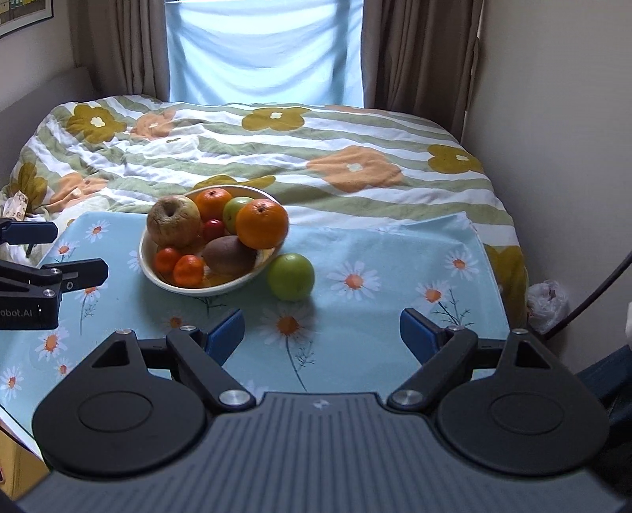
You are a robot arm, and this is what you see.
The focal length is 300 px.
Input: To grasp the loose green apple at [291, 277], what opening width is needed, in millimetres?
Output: Approximately 53 millimetres.
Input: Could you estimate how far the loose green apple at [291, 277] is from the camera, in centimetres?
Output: That's 30.3 centimetres.
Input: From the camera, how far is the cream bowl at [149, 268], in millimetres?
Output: That's 317 millimetres.
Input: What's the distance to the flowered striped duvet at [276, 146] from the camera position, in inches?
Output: Close to 38.2 inches.
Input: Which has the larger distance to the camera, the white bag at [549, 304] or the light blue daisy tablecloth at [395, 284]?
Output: Probably the white bag.
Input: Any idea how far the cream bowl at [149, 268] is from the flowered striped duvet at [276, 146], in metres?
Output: Estimated: 0.750 metres.
